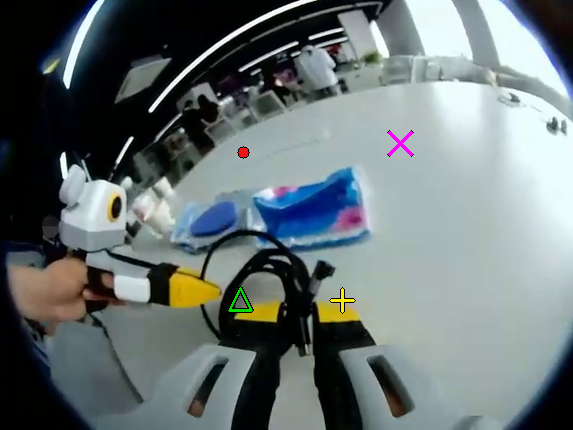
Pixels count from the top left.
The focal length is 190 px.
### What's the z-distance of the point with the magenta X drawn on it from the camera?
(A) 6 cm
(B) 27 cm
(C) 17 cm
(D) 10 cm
(B) 27 cm

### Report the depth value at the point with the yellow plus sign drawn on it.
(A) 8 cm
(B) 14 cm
(B) 14 cm

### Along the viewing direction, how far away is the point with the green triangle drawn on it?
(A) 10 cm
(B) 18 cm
(B) 18 cm

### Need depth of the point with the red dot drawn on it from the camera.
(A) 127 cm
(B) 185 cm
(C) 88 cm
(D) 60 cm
(D) 60 cm

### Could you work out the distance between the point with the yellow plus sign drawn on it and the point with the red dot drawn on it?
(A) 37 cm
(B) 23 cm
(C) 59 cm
(C) 59 cm

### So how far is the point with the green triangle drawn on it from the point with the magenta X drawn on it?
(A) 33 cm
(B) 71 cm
(A) 33 cm

